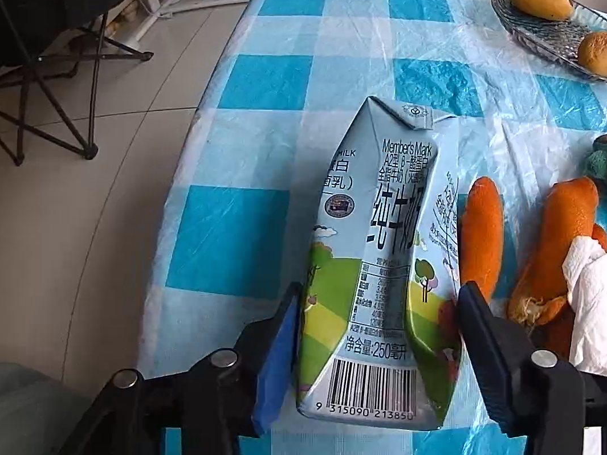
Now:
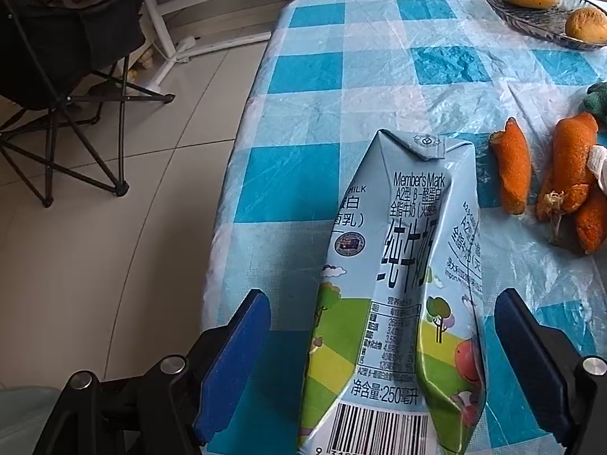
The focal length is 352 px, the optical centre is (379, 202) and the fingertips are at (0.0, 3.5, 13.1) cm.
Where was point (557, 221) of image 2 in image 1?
[530, 330]
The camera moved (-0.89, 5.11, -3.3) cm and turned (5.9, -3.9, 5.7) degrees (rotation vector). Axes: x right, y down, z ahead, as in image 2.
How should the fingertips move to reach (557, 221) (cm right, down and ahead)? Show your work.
In image 1: (530, 330)
Lens distortion: too large to triangulate
Depth: about 15.3 cm
Right of the camera: about 8.5 cm
Down from the camera: about 0.9 cm
Offset = (right, down, depth) - fingertips = (8.5, 0.9, 15.3) - (0.0, 3.5, 13.1) = (8.5, -2.6, 2.2) cm
Would closing now pinch that exact spot? no
